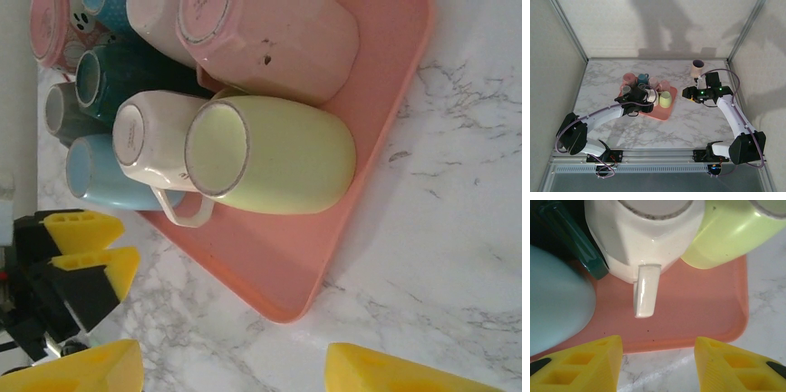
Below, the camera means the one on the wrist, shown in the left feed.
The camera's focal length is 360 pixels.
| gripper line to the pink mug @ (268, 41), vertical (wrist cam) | 8 centimetres up |
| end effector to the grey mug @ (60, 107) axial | 31 centimetres |
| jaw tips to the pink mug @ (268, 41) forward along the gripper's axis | 16 centimetres |
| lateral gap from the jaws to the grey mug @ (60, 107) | 18 centimetres left |
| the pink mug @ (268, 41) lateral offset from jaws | 2 centimetres right |
